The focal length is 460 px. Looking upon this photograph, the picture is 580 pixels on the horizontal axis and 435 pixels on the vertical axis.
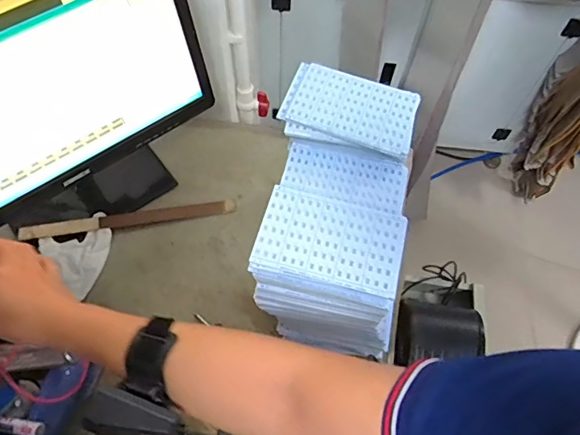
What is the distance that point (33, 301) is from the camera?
0.407 m

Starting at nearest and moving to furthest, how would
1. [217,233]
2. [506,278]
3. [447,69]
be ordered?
1. [217,233]
2. [447,69]
3. [506,278]

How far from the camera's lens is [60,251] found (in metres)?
0.642

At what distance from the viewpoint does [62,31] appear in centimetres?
50.2

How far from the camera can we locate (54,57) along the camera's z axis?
0.519 metres

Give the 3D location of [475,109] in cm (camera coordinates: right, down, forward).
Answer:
(57.7, -33.5, 142.8)

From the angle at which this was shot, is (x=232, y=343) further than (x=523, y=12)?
No

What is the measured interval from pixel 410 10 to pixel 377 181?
0.757 m

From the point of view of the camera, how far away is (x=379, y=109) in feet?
1.655

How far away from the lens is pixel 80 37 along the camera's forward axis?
1.699ft

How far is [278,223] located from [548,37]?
3.511ft

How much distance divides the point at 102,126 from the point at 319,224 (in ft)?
1.121

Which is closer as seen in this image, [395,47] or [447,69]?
[447,69]

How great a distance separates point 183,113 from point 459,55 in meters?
0.618

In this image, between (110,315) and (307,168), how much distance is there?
24.6 centimetres

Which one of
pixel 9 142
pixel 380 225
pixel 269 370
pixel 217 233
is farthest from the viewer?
pixel 217 233

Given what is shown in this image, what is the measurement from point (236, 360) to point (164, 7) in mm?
421

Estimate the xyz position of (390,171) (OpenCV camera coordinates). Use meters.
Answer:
(0.110, -0.050, 0.505)

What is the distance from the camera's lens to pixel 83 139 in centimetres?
59.5

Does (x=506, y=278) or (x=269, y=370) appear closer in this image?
(x=269, y=370)

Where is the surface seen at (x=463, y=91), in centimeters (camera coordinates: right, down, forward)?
(52.9, -38.3, 140.2)

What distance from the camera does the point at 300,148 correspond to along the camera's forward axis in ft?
1.702

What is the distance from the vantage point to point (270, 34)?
121.0 centimetres
